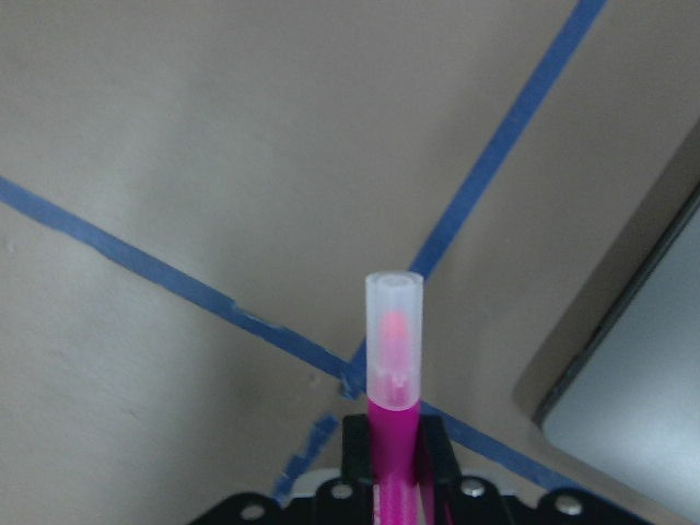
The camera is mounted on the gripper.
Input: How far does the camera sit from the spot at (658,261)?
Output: That's 22.2 cm.
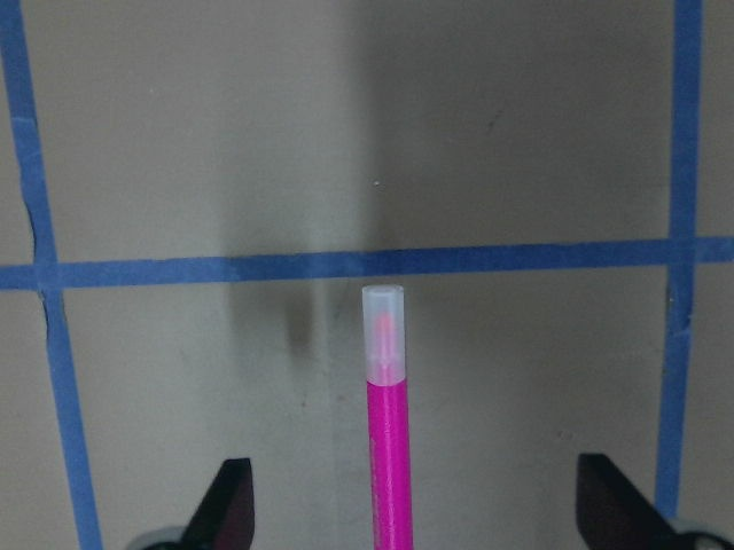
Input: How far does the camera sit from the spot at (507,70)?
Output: That's 18.9 cm.
